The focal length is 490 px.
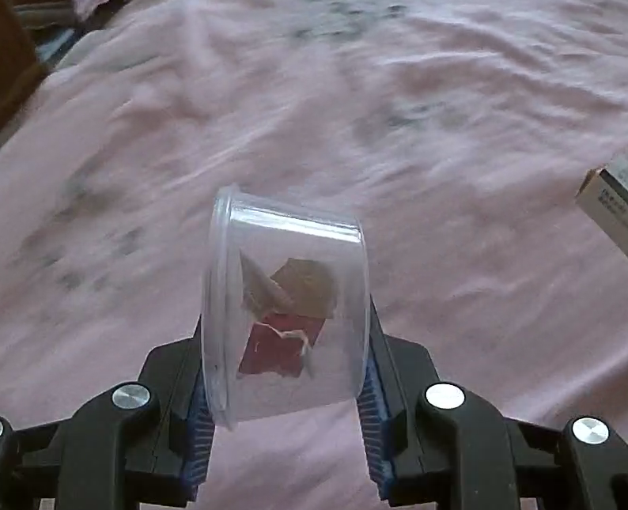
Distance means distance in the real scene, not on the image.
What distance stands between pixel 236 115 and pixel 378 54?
0.355 ft

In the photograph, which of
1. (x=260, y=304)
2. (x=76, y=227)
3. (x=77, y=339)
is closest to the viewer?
(x=260, y=304)

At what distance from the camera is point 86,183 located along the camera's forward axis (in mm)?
221

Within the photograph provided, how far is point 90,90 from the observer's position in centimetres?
25.7

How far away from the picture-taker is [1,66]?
0.647 meters

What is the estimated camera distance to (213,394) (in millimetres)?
85

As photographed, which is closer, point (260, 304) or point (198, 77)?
point (260, 304)

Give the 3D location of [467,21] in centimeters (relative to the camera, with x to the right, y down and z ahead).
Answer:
(12.0, -17.5, 32.9)

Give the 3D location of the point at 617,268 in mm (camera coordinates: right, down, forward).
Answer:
(156, 13, 217)

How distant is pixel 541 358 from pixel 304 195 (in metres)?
0.136

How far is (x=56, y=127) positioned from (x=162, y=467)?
23.7 centimetres

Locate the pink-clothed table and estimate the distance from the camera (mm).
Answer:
[447, 88], 287 mm

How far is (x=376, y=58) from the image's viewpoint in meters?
0.299

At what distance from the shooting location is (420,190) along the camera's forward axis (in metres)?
0.241

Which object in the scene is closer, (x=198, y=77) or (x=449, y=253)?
(x=449, y=253)

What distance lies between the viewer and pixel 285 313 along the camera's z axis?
0.091 metres

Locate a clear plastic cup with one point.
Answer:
(285, 309)

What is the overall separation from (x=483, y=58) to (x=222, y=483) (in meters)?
0.300

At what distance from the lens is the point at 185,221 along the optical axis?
225 mm
